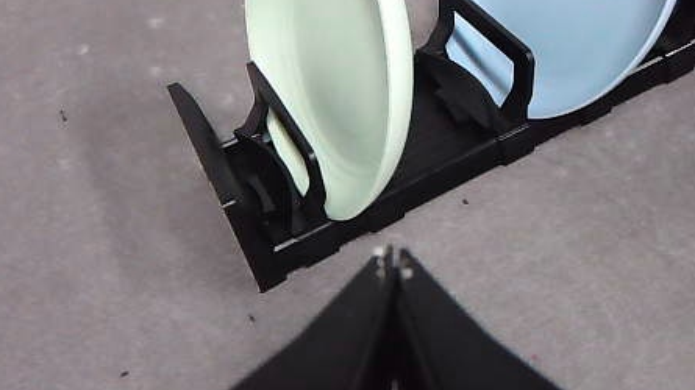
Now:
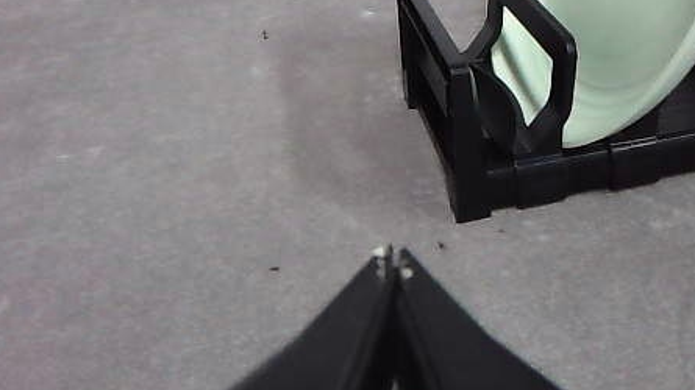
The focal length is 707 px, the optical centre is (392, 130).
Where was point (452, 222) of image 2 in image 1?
[258, 292]
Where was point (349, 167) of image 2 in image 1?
[167, 256]
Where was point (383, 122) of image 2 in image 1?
[189, 200]
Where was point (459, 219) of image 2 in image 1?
[263, 288]
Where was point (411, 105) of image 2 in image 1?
[210, 175]
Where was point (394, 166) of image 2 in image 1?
[205, 245]
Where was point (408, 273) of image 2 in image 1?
on the gripper
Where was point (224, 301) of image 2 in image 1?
out of view
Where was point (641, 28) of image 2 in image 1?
[364, 122]
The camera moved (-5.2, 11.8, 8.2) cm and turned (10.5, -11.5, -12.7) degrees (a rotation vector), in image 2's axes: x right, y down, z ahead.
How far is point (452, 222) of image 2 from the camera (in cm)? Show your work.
In image 1: (258, 292)
Lens distortion: small
Without the rotation = (258, 292) rotated by (-10.5, 11.5, 12.7) degrees = (349, 410)
Disparity in y = 410 - 222 = 188 px
Pixels from centre = 410 - 130 = 280 px
Depth = (focal length * move down - pixels from centre * move ahead) / disparity = (707 * 11.8 - 280 * 8.2) / 188 = (8342.6 - 2296) / 188 = 6046.6 / 188 = 32.2 cm
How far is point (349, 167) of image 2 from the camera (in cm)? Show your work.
In image 1: (167, 256)
Lens distortion: small
Without the rotation = (167, 256) rotated by (-10.5, 11.5, 12.7) degrees = (273, 348)
Disparity in y = 348 - 167 = 181 px
Pixels from centre = 348 - 130 = 218 px
Depth = (focal length * move down - pixels from centre * move ahead) / disparity = (707 * 11.8 - 218 * 8.2) / 181 = (8342.6 - 1787.6) / 181 = 6555 / 181 = 36.2 cm
